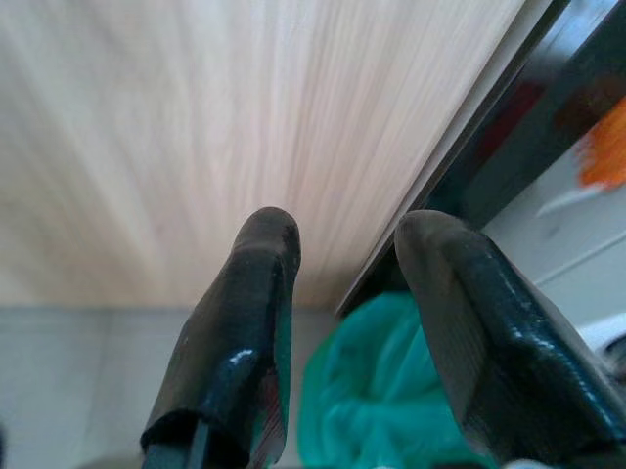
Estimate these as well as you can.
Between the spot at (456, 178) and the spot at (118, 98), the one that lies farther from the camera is the spot at (456, 178).
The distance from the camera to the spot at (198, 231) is 0.451 metres.
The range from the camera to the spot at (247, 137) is 0.319 metres.
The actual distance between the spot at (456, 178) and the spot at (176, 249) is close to 0.337 metres.
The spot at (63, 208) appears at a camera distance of 0.412 metres.
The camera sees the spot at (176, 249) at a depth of 0.492 metres.
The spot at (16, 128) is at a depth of 0.311 metres.
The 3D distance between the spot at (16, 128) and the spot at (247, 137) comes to 0.182 metres.
